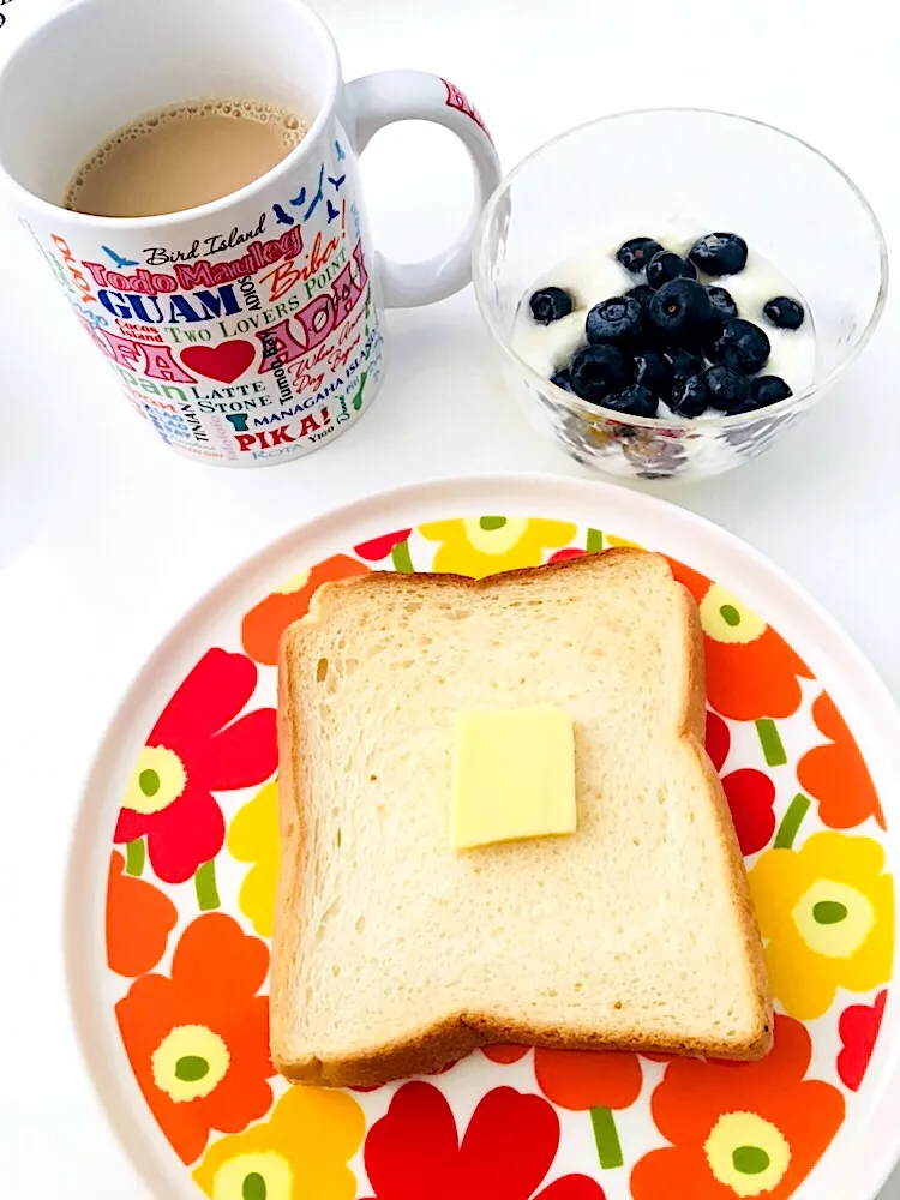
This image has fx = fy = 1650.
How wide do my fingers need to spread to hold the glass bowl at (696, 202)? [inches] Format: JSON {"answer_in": 4.3}
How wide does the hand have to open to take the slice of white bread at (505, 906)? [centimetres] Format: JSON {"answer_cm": 11.6}
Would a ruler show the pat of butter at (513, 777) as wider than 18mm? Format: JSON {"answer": true}
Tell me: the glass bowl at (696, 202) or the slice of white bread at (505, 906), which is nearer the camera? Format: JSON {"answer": "slice of white bread"}
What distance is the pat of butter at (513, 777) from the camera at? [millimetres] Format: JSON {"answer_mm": 405}
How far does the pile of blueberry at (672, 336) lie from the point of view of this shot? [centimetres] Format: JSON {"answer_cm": 44.8}
